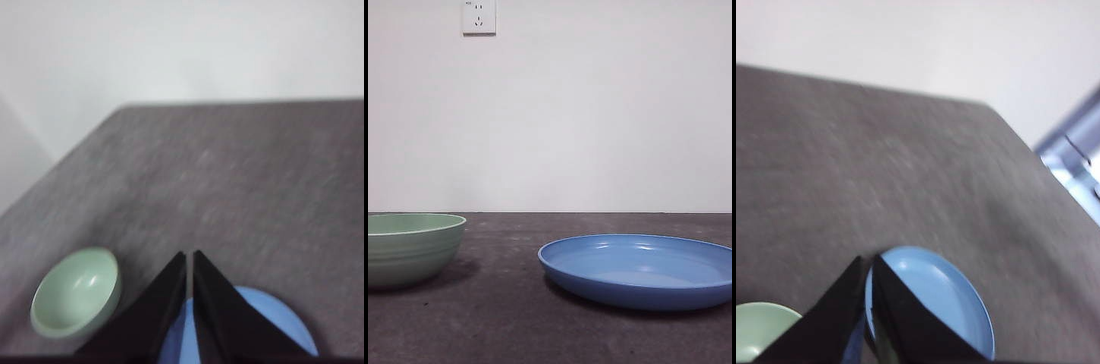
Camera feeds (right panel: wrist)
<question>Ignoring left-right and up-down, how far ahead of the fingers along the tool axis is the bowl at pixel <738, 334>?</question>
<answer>0.17m.</answer>
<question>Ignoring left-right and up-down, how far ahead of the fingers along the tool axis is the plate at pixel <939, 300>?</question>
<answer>0.31m.</answer>
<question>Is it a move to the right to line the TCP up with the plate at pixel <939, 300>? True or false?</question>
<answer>True.</answer>
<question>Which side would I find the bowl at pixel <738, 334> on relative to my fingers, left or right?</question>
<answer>Left.</answer>
